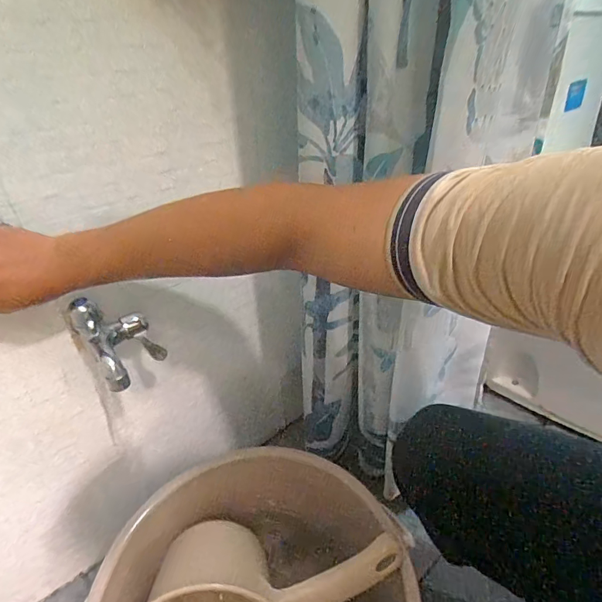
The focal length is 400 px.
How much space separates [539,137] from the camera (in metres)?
0.421

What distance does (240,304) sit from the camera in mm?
623

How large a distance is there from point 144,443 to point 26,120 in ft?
1.489

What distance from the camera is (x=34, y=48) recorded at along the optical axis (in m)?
0.360

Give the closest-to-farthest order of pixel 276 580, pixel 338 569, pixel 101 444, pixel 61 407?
pixel 338 569
pixel 276 580
pixel 61 407
pixel 101 444

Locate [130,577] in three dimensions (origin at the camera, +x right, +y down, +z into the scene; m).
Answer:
(-0.170, 0.275, 0.395)

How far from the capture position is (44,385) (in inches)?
18.78

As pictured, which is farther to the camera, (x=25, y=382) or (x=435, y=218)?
(x=25, y=382)

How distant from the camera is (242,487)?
463 mm

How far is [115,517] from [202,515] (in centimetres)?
27.2

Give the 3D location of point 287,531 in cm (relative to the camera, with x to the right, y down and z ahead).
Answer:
(-1.6, 26.7, 45.9)

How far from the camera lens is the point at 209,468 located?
1.498 feet

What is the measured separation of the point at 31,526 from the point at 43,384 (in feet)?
0.745

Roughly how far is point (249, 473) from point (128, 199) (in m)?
0.349

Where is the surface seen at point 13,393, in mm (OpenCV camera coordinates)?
(-332, 107, 459)

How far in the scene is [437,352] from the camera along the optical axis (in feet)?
1.750

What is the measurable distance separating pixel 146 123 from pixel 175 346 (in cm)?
30.2

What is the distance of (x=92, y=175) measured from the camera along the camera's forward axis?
428 millimetres

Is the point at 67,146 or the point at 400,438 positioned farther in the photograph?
the point at 400,438

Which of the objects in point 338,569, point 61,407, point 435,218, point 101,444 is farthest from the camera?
point 101,444

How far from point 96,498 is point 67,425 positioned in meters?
0.156

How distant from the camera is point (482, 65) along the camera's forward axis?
0.321 meters
